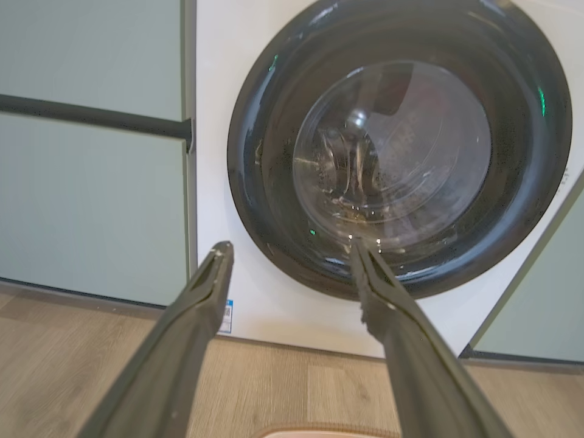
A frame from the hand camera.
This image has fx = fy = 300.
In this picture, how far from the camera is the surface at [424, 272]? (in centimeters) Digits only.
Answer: 51
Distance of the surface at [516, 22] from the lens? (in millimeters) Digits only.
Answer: 330
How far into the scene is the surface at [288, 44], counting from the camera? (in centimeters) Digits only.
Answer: 35
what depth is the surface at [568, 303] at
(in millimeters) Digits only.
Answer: 593
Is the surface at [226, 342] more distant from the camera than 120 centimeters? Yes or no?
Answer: no
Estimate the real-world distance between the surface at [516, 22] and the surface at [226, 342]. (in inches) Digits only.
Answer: 30
